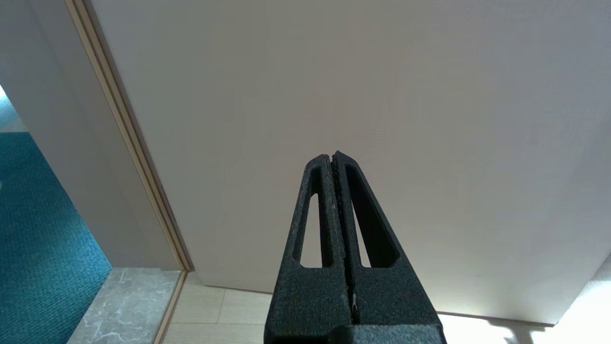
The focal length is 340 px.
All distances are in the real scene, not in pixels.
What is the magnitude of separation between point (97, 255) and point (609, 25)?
139.1 cm

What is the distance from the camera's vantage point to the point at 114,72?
63.5cm

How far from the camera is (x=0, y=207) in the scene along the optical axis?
1.394 meters

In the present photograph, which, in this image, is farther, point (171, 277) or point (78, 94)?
point (171, 277)

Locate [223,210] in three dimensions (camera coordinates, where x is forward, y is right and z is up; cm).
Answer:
(78.7, -19.0, -9.1)

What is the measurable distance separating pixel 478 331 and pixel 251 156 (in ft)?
2.336

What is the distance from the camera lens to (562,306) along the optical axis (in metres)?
0.788

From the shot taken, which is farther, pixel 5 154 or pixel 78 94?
pixel 5 154

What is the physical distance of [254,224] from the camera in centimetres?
79.7

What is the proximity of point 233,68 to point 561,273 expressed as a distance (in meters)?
0.804

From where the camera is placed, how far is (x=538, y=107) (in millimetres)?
528

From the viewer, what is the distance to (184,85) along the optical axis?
613mm

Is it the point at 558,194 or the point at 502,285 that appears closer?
the point at 558,194

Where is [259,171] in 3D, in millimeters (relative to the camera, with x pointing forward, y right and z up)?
(700, -92, 0)

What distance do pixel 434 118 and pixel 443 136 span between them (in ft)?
0.129

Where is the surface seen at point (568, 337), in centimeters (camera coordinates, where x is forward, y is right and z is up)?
(81.7, 64.9, -40.8)

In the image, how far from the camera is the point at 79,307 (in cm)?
98.9

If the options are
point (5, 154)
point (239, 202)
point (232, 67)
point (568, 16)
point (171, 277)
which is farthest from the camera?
point (5, 154)

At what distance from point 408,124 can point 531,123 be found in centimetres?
19.0

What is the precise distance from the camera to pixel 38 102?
2.381 feet

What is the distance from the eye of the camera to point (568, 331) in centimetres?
82.5

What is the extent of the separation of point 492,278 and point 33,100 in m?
1.105

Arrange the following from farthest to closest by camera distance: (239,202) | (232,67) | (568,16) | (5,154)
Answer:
(5,154), (239,202), (232,67), (568,16)
